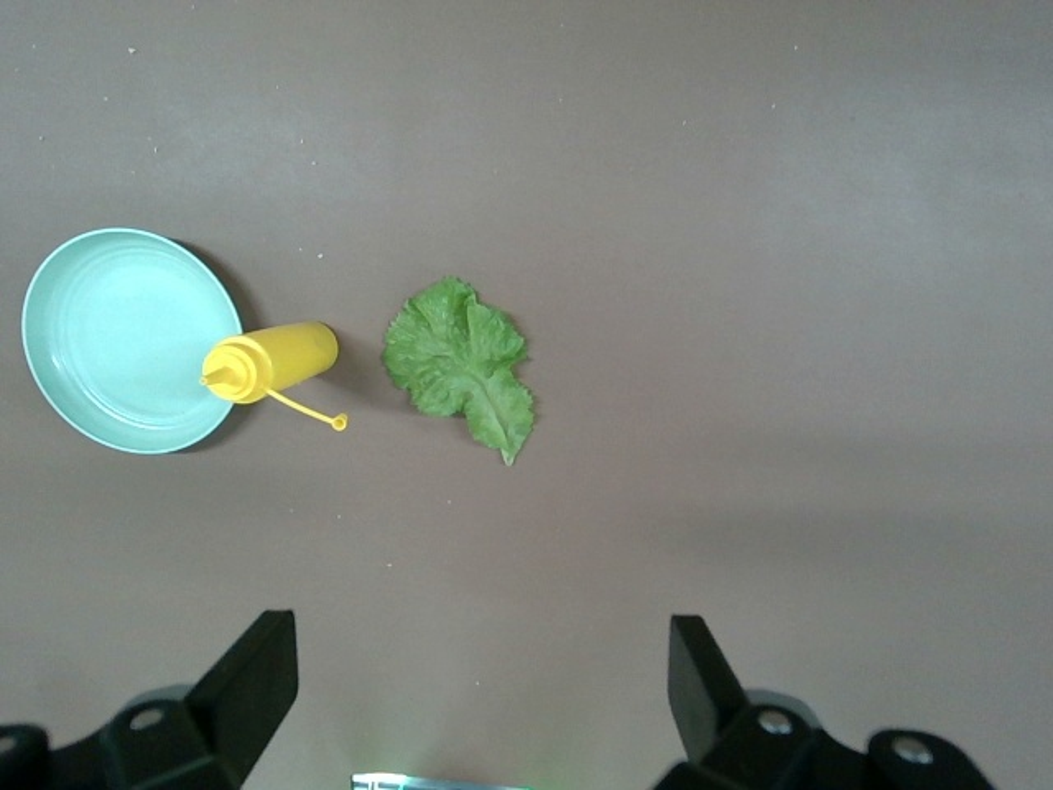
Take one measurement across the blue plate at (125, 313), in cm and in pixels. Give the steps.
Actual size ≈ 19.6 cm
Edge pixels: (115, 448), (143, 232)
Apparent size = √((143 - 115)² + (448 - 232)²) = 218 px
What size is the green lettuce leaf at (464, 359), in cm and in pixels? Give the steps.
Actual size ≈ 14.0 cm
Edge pixels: (396, 318), (532, 401)
Apparent size = √((532 - 396)² + (401 - 318)²) = 159 px
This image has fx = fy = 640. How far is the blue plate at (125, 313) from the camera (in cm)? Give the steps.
Depth = focal length × actual size / apparent size = 640 × 19.6 / 218 = 57.5 cm
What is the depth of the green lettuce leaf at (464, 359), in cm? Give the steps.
Depth = focal length × actual size / apparent size = 640 × 14.0 / 159 = 56.4 cm
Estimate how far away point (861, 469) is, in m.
0.570
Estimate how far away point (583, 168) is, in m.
0.530
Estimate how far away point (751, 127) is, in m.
0.517
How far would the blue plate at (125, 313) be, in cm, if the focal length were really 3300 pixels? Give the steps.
Depth = focal length × actual size / apparent size = 3300 × 19.6 / 218 = 296.7 cm
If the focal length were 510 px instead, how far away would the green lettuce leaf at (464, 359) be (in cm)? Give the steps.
Depth = focal length × actual size / apparent size = 510 × 14.0 / 159 = 44.9 cm
